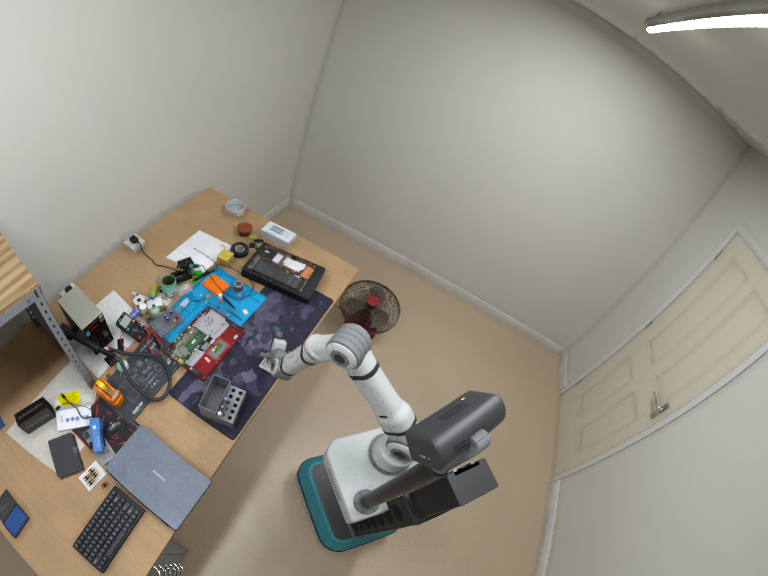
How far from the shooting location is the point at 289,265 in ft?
5.482

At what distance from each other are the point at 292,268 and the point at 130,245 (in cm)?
83.7

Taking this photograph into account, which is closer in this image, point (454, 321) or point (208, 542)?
point (208, 542)

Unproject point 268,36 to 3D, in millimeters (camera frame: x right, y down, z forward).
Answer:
(-656, -1429, 1603)

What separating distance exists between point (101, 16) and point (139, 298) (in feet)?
3.738

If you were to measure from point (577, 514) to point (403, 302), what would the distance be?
2.079m

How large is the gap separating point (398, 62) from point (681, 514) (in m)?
3.157

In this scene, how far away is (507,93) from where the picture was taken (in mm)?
2028

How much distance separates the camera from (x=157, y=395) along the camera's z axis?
3.555 feet

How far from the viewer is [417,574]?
1527 mm

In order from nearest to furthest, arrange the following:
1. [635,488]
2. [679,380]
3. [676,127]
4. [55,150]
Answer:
[55,150] < [635,488] < [679,380] < [676,127]

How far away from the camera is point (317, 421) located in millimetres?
2002

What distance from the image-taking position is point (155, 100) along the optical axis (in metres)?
1.196

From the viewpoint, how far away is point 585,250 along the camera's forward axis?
2463 millimetres

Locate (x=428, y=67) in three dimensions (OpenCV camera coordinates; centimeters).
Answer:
(30.4, -150.8, 210.6)

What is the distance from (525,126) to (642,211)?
107.4 centimetres

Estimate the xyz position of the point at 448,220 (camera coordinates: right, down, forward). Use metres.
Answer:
(0.515, -0.539, 2.783)

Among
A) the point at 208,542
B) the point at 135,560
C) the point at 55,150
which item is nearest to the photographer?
the point at 135,560

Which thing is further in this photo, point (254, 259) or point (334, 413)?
point (334, 413)

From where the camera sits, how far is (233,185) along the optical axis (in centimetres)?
222.4

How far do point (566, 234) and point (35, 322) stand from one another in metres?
3.276

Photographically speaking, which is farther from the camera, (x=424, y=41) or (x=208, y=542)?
(x=424, y=41)

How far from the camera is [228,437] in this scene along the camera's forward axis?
1.093m
